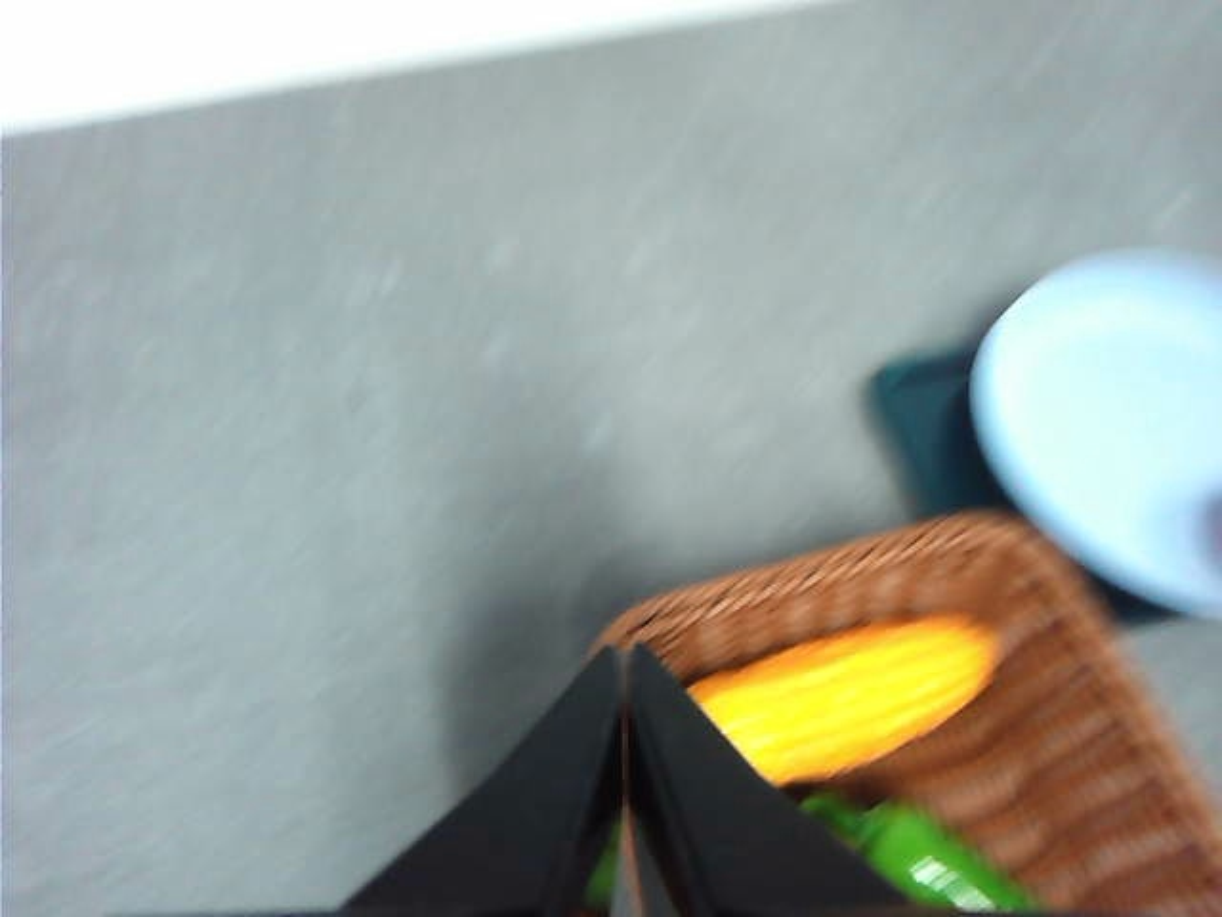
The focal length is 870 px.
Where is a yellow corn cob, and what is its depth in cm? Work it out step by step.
Position in the image: (821, 707)
Endpoints: (832, 637), (874, 757)
Apparent size = √((874 - 832)² + (757 - 637)²) = 127 px
True size ≈ 4.7 cm
Depth = focal length × true size / apparent size = 870 × 4.7 / 127 = 32.2 cm
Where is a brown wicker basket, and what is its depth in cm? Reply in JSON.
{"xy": [1058, 772], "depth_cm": 34.4}
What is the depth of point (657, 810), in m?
0.087
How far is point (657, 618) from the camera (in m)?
0.337
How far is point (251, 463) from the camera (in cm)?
45.4
